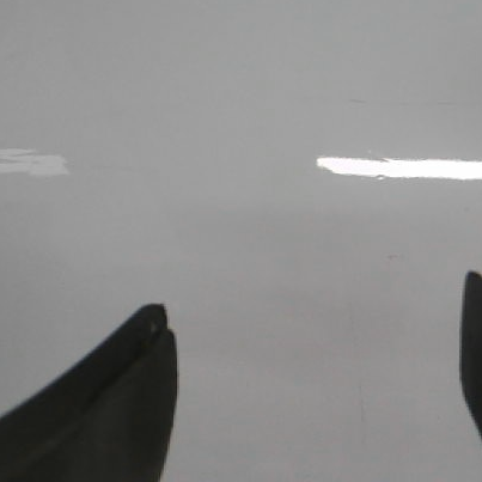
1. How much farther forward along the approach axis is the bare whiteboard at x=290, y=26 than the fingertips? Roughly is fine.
About 297 millimeters along the axis.
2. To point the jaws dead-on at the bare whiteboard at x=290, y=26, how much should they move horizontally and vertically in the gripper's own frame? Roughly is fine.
Move the gripper 18 millimeters left and 30 millimeters up.
